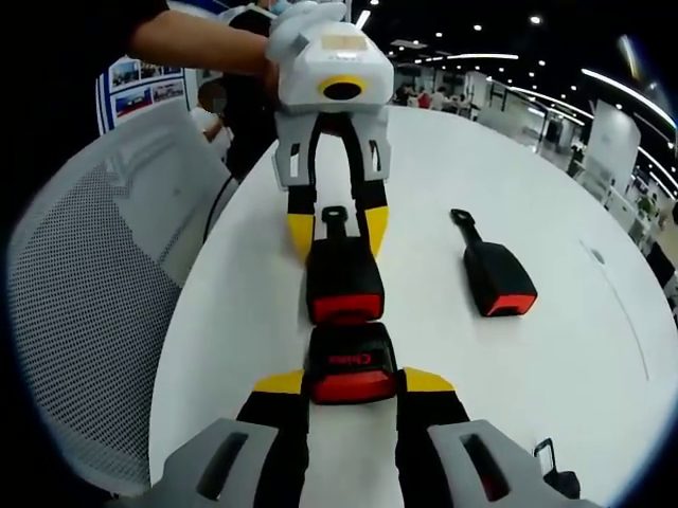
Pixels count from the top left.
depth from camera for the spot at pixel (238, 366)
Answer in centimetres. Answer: roughly 13.7 centimetres
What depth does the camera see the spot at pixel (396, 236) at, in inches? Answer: roughly 9.3 inches
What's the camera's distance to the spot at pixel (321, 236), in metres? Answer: roughly 0.234 metres
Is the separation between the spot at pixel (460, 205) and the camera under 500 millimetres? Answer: yes
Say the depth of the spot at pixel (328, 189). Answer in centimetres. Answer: roughly 31.1 centimetres
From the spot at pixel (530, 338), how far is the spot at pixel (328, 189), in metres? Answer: roughly 0.305 metres
